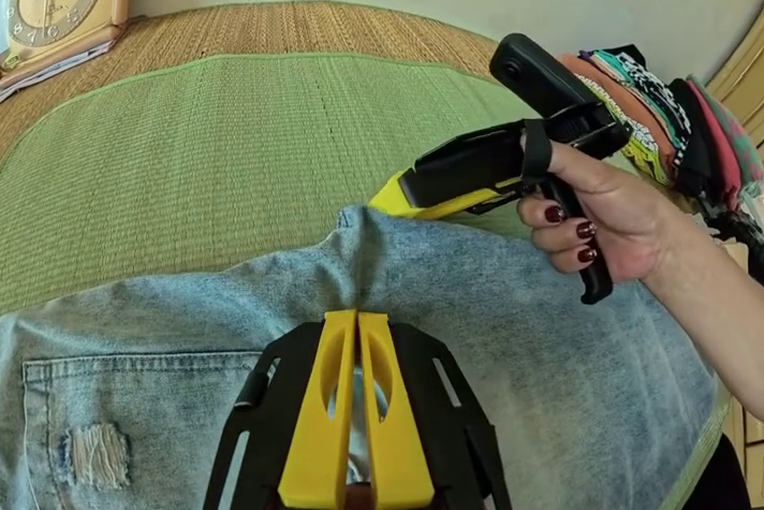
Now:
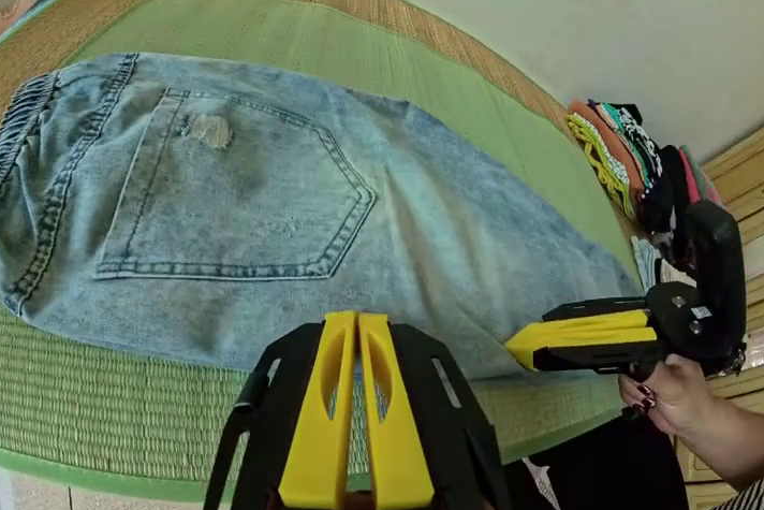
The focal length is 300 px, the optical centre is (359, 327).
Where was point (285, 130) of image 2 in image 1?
[190, 398]
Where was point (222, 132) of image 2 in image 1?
[113, 454]
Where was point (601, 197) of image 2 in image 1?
[632, 174]
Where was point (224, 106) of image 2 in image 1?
[96, 402]
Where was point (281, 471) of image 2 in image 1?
on the gripper
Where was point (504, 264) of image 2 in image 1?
[556, 433]
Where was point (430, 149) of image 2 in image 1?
[423, 278]
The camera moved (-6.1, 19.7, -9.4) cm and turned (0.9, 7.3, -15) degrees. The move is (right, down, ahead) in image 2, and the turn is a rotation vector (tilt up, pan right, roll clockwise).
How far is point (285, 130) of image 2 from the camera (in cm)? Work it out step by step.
Same point in image 1: (190, 398)
Lens distortion: too large to triangulate
Depth by eye ≈ 24.0 cm
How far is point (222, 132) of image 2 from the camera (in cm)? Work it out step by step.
Same point in image 1: (113, 454)
Lens distortion: too large to triangulate
Depth by eye ≈ 20.5 cm
